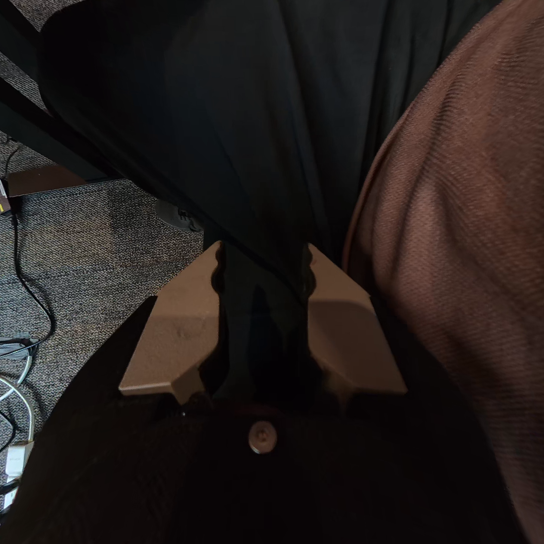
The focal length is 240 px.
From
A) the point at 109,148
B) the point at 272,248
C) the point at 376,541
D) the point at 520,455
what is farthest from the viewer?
the point at 109,148

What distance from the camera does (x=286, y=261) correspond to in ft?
0.524

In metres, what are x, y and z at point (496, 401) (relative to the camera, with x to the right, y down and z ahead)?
(0.060, 0.035, 0.068)

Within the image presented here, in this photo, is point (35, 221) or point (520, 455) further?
point (35, 221)

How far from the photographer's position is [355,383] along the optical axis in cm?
6.5

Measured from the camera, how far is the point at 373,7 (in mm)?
136

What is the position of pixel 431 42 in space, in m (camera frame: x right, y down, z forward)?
(0.090, -0.131, 0.138)

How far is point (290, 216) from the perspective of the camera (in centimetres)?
15.1

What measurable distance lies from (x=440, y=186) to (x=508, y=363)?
56 millimetres

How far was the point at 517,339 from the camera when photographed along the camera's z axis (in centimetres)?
6.3

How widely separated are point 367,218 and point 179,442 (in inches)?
4.82

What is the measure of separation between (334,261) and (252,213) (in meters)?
0.060

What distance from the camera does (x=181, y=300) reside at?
89 mm

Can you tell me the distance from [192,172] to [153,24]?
95 millimetres

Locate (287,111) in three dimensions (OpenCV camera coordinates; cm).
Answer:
(0.9, -9.4, 14.0)

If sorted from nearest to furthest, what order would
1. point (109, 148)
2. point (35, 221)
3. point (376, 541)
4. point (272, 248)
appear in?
point (376, 541)
point (272, 248)
point (109, 148)
point (35, 221)

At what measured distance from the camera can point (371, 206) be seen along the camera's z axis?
0.414ft

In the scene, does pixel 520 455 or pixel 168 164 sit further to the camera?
pixel 168 164

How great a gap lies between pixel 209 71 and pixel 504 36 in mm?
137

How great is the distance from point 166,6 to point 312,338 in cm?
21.9

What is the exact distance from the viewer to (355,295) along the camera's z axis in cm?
9.4

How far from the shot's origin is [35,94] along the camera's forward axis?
75.0cm

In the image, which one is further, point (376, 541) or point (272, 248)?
point (272, 248)
